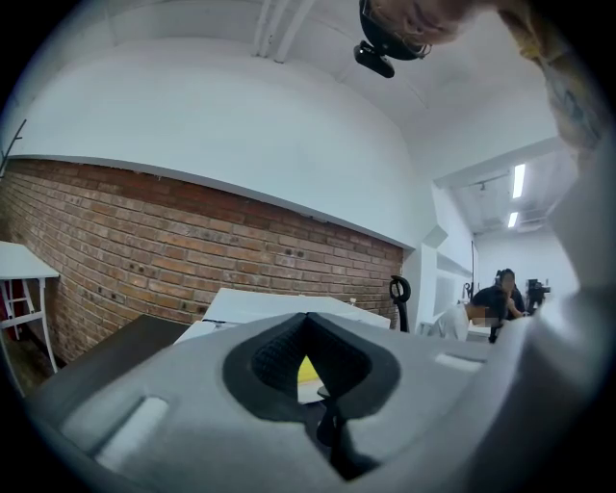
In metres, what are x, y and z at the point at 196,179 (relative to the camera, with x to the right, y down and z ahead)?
(-0.493, -0.293, 0.525)

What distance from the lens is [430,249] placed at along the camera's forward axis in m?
1.188

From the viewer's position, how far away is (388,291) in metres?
1.119

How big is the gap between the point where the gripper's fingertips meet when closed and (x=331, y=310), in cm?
31.5

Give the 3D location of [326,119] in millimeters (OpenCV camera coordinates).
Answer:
(140, -905, 854)

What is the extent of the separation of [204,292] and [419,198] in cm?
181.5

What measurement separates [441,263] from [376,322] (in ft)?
6.798

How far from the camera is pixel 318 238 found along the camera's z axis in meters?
0.869

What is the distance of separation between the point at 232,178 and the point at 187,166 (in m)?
0.217

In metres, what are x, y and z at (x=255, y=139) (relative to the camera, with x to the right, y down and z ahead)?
(-0.264, -0.540, 0.622)

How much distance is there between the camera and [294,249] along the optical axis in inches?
31.32

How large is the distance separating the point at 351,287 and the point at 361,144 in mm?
1087

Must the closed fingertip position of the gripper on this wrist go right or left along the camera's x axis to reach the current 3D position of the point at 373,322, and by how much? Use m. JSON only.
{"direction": "right", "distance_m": 0.158}

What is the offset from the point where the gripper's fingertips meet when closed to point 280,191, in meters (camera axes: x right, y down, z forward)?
(-0.134, -0.307, 0.544)

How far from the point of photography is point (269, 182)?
635 millimetres

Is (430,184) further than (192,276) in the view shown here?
Yes

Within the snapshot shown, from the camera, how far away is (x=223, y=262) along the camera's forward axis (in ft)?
2.077

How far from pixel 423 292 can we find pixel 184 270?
172.5 centimetres

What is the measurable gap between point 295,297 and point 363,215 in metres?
0.655

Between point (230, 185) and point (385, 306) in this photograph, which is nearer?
point (230, 185)

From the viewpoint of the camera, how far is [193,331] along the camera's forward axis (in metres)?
0.153

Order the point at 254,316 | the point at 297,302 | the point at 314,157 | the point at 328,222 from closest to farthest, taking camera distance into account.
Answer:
the point at 254,316
the point at 297,302
the point at 314,157
the point at 328,222

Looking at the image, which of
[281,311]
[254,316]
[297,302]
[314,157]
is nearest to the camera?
[254,316]

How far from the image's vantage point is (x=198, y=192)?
60.0 centimetres

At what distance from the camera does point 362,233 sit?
3.407 feet

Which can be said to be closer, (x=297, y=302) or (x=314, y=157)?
(x=297, y=302)

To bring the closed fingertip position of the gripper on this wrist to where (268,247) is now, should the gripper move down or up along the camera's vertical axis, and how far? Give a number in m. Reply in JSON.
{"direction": "up", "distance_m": 0.038}
